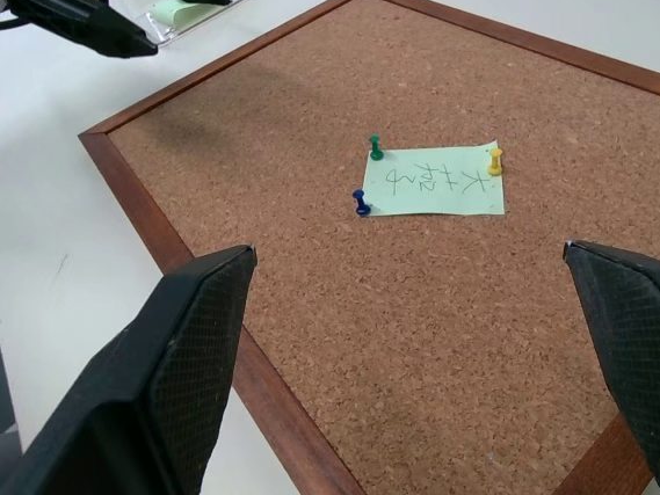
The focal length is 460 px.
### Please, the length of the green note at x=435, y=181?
7.5 cm

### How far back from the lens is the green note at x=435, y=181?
24.6 cm

